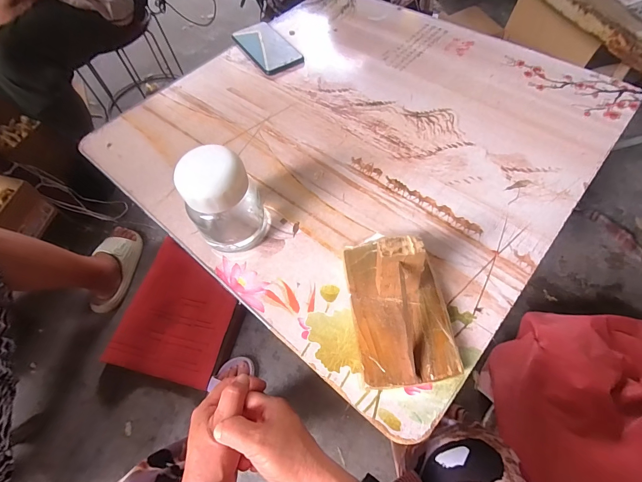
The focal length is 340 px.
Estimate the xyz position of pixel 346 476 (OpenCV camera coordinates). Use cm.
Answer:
(2.1, 20.0, 29.1)

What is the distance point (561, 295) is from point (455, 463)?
2.253 feet

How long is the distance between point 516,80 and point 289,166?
373 mm

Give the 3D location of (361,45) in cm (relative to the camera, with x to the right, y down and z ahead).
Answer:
(7.1, -33.9, 59.7)

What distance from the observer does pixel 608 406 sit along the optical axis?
0.555 meters

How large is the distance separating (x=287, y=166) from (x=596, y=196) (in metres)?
0.946

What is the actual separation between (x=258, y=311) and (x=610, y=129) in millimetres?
516

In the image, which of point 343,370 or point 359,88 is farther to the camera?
point 359,88

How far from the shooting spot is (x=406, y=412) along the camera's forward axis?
0.304m

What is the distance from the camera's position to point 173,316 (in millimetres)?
874

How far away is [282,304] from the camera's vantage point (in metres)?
0.362

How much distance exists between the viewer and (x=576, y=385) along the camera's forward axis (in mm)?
563

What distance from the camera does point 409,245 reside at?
285 mm

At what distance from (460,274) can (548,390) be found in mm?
373

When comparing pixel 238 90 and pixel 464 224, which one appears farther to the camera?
pixel 238 90

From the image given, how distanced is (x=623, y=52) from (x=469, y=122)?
1.902 feet

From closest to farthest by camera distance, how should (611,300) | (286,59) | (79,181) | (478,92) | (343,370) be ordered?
1. (343,370)
2. (478,92)
3. (286,59)
4. (611,300)
5. (79,181)

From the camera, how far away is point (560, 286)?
826mm

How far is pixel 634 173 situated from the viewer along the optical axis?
3.116 feet

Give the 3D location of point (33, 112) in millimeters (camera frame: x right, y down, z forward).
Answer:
(-741, -332, 884)

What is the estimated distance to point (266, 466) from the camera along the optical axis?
0.286 m

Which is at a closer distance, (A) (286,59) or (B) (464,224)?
(B) (464,224)

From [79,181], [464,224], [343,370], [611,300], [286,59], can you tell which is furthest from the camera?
[79,181]
